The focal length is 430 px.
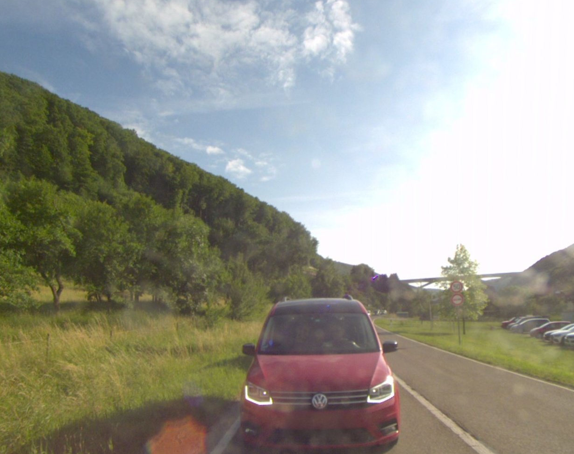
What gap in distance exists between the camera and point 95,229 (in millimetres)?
25554

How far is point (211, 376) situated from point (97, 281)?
20423mm

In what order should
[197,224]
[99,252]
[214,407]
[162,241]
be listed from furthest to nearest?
[162,241]
[197,224]
[99,252]
[214,407]

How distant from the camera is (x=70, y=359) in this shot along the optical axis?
38.4 ft

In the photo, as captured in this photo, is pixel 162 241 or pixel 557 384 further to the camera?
pixel 162 241

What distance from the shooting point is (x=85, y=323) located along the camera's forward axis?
21716mm

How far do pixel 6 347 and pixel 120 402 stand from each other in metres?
10.0

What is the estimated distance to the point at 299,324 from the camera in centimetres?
556

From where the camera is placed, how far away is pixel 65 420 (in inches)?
252

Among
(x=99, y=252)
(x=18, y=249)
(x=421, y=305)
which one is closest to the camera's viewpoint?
(x=18, y=249)

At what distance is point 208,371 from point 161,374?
228 cm

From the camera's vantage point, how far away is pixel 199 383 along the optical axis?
28.9 feet

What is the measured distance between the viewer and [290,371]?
15.1 feet

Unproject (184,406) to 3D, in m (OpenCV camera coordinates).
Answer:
(-1.68, 2.92, 6.64)

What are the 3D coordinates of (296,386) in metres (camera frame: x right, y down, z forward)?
(0.10, 1.65, 4.18)

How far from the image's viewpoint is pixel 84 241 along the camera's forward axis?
26.5m

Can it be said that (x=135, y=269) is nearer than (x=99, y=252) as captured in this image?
No

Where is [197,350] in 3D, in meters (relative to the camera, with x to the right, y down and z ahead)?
(-3.37, 4.64, 15.65)

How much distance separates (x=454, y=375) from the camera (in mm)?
10210

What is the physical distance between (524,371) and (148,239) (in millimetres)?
24610

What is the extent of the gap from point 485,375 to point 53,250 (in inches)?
854

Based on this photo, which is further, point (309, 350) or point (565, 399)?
point (565, 399)

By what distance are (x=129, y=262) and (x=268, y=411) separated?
2525 centimetres
